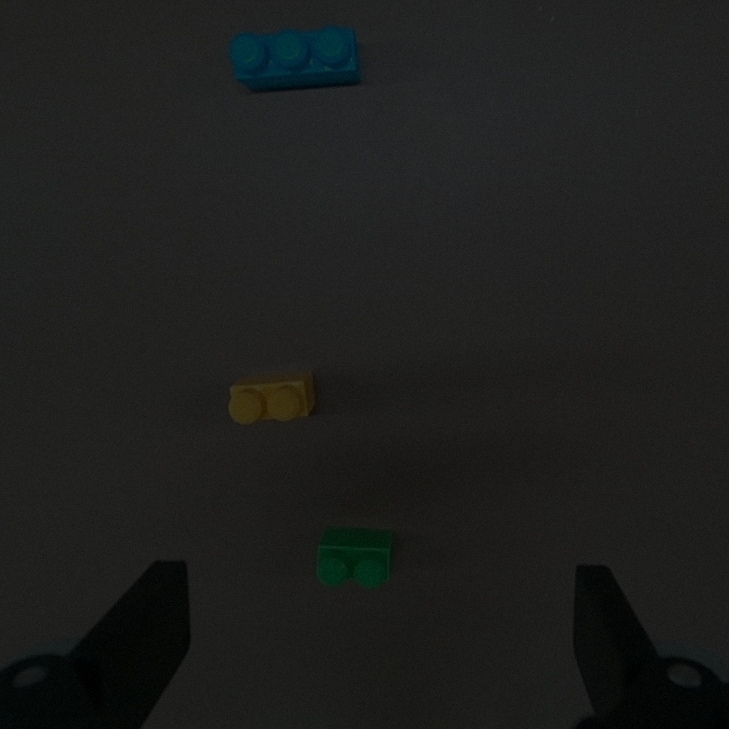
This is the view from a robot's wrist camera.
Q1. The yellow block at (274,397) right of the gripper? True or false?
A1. false

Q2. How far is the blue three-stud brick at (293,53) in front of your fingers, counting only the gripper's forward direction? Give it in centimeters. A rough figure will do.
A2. Estimated 35 centimetres.

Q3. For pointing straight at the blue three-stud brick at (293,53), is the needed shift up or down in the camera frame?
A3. The answer is up.

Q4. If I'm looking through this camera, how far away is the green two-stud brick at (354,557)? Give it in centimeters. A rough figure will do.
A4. Depth: 56 centimetres.

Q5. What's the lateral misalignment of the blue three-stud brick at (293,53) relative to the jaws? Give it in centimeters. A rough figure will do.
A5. For the blue three-stud brick at (293,53): 9 centimetres to the left.

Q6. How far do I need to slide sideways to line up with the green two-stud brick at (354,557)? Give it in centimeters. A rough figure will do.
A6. Just about 5 centimetres to the left.

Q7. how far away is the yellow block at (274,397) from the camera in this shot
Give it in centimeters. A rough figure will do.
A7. The depth is 53 centimetres.

